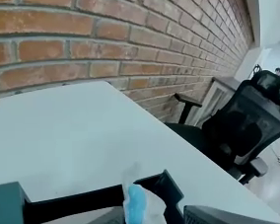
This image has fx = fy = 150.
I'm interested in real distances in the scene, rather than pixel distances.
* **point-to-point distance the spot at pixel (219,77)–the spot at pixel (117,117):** 59.4 inches
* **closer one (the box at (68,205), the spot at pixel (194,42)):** the box at (68,205)
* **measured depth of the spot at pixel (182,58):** 30.1 inches
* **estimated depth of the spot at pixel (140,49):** 20.8 inches
